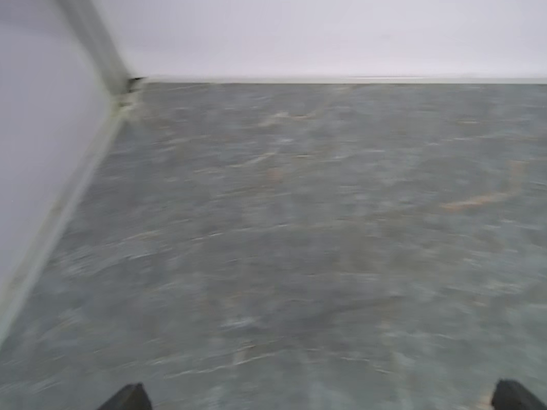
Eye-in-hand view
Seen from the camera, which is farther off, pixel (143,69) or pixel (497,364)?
It's pixel (143,69).
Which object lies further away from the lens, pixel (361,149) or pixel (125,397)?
pixel (361,149)
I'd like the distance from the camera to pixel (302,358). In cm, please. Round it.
It's about 28 centimeters away.
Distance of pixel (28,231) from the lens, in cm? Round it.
Approximately 44 centimeters.
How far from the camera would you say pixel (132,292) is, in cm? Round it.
I'd say 35 centimeters.
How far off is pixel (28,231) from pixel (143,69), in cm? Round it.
Looks like 26 centimeters.
